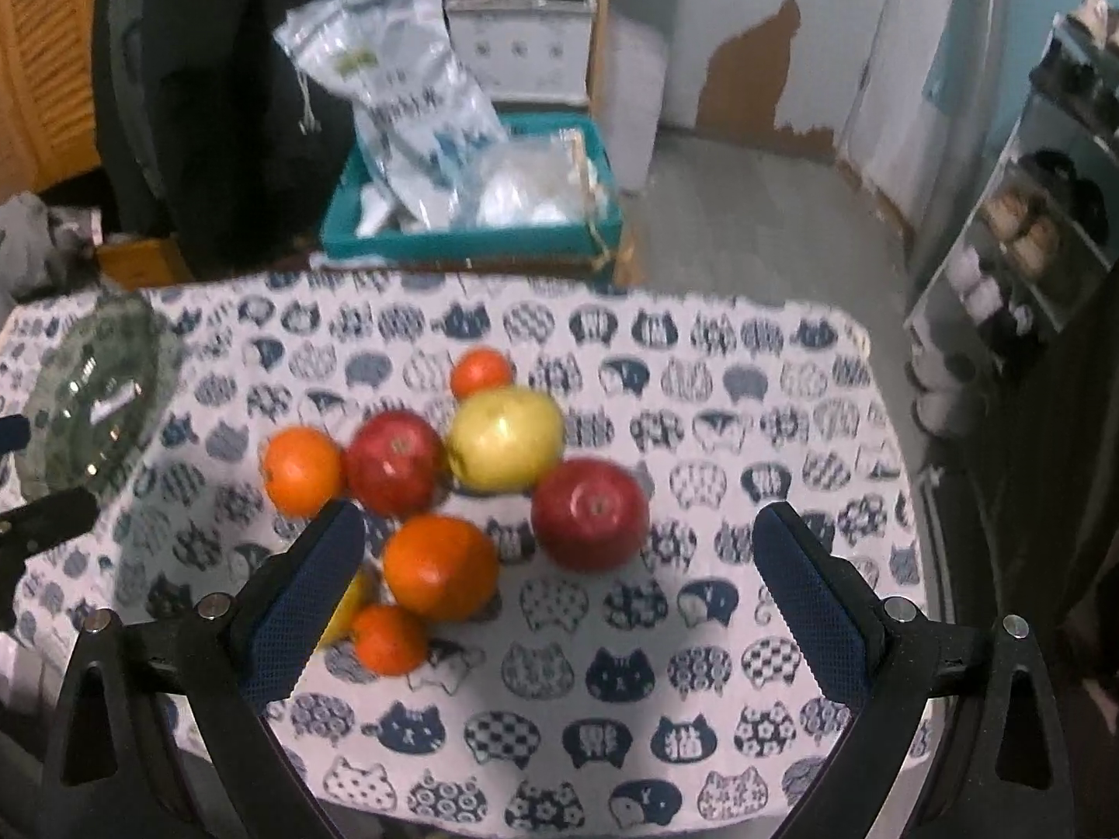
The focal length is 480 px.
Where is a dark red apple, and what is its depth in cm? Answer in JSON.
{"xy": [590, 510], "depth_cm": 25.7}
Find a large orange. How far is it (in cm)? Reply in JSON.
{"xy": [439, 567], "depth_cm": 23.7}
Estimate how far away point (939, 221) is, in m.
0.962
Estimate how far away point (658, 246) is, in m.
1.073
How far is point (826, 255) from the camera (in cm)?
111.9
